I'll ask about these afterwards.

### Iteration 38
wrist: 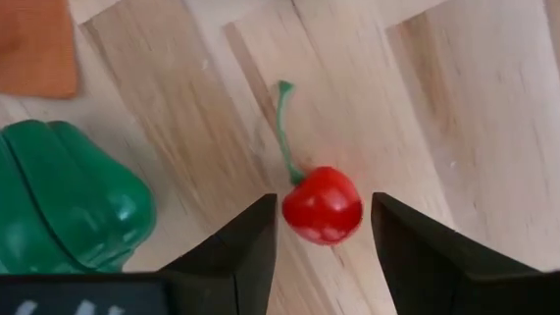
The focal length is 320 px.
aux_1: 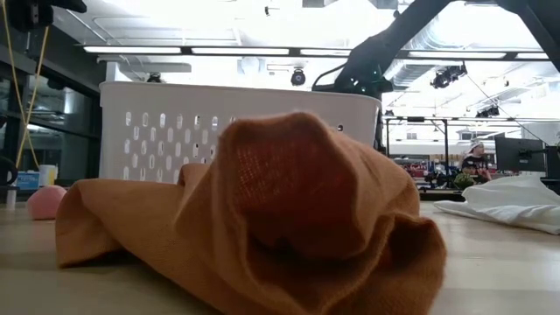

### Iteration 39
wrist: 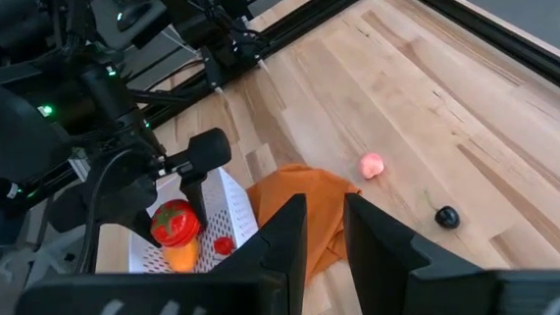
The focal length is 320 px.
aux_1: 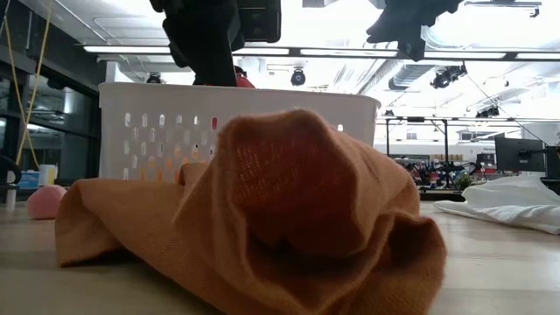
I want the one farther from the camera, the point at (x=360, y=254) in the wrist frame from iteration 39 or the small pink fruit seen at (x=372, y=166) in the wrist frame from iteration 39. the small pink fruit seen at (x=372, y=166) in the wrist frame from iteration 39
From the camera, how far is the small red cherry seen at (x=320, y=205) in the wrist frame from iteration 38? 0.104m
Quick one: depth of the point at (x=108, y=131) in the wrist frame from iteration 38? 0.120m
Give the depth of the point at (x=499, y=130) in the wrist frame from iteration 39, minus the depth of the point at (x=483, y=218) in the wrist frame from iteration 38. 0.256m
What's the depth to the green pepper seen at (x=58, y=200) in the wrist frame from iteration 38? 0.091m
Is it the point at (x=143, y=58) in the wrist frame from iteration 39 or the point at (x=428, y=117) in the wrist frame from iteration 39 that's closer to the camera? the point at (x=428, y=117) in the wrist frame from iteration 39
